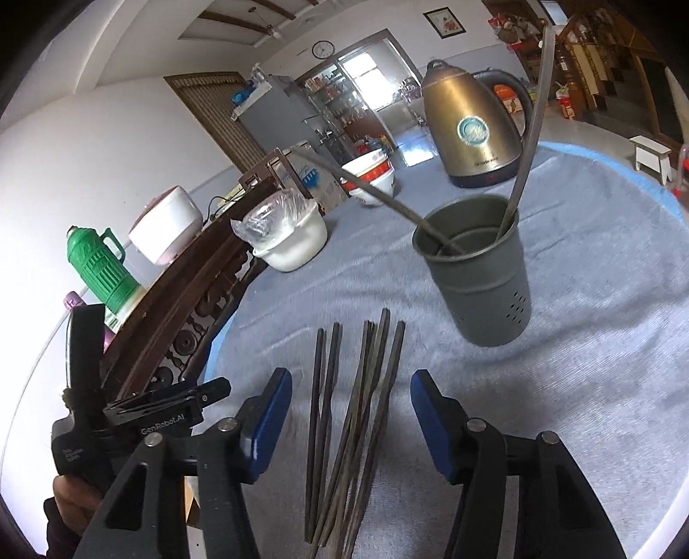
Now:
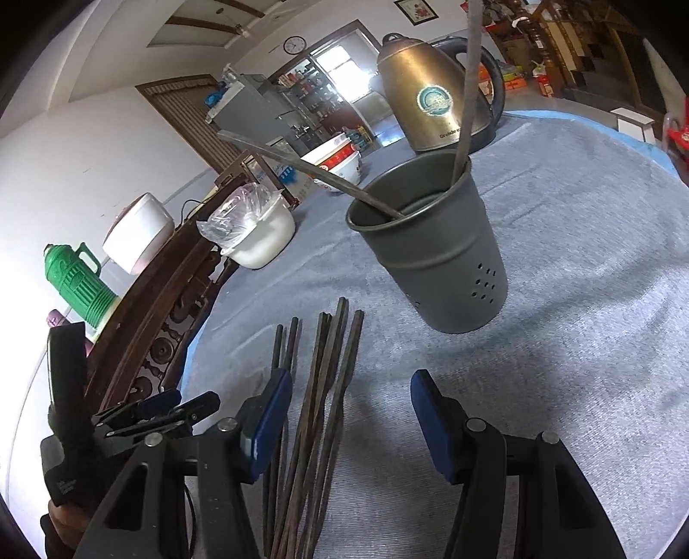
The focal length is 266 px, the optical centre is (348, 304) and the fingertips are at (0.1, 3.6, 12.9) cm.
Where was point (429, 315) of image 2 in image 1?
[469, 330]
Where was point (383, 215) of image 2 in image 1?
[438, 243]
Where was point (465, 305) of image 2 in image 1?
[499, 324]
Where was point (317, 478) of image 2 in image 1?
[363, 464]
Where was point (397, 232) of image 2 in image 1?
[458, 265]
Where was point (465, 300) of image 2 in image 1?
[500, 320]
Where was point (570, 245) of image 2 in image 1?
[584, 278]
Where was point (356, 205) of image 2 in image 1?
[418, 234]
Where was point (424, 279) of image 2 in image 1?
[471, 301]
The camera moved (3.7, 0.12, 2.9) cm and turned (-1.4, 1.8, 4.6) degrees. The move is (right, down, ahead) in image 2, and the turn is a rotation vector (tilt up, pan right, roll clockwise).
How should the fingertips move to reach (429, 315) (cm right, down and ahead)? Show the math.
In image 1: (469, 330)
Lens distortion: too large to triangulate
Depth ≈ 17.1 cm
Right of the camera ≈ 5.4 cm
Down from the camera ≈ 0.8 cm
Offset = (right, down, depth) - fingertips = (5.4, 0.8, 17.1) - (0.1, 3.6, 12.9) = (5.3, -2.8, 4.2) cm
Would the fingertips close on that exact spot? no
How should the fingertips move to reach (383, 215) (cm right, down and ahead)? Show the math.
In image 1: (438, 243)
Lens distortion: too large to triangulate
Depth ≈ 17.9 cm
Right of the camera ≈ 2.5 cm
Down from the camera ≈ -6.3 cm
Offset = (right, down, depth) - fingertips = (2.5, -6.3, 17.9) - (0.1, 3.6, 12.9) = (2.4, -9.9, 5.0) cm
Would the fingertips close on that exact spot? no
